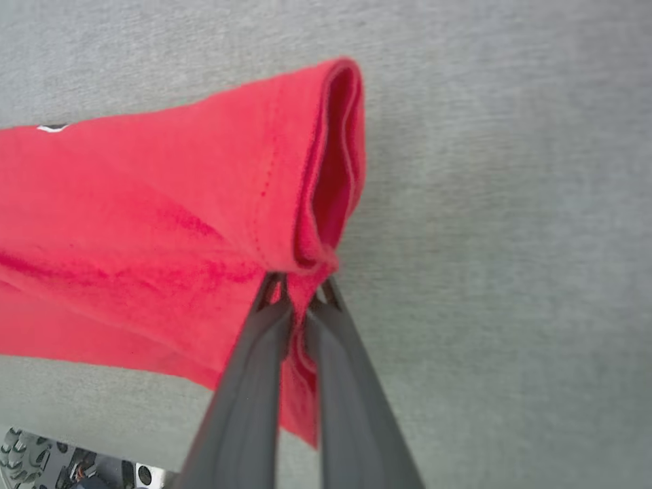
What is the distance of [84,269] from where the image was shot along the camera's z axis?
0.167 metres

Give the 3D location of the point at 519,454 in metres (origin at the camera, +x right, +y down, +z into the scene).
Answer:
(0.078, 0.085, 0.139)

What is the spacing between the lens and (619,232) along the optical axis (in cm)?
12.5

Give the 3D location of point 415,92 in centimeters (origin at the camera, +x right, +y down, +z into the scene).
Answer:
(3.6, -6.1, 13.5)

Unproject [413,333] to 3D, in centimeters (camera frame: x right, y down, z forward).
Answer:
(3.6, 3.7, 14.3)

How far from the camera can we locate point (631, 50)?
0.396 feet

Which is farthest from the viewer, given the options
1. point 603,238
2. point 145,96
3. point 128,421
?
point 128,421

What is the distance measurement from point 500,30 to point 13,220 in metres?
0.259

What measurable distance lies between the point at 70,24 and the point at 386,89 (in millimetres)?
185

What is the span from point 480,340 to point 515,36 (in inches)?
4.62

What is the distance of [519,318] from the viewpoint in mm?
134

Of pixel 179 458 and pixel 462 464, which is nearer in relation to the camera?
pixel 462 464

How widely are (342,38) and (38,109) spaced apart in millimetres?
181

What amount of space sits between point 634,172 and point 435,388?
0.109 metres

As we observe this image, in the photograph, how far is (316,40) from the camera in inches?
5.54

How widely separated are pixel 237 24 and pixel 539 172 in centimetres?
14.3

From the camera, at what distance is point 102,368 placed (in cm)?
18.5

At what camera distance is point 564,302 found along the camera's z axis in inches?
5.14

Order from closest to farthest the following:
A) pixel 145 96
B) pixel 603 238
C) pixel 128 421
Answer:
1. pixel 603 238
2. pixel 145 96
3. pixel 128 421

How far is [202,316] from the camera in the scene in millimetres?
151

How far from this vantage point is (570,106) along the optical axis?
125mm

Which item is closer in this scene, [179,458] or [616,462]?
[616,462]

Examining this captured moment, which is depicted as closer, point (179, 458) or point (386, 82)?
point (386, 82)
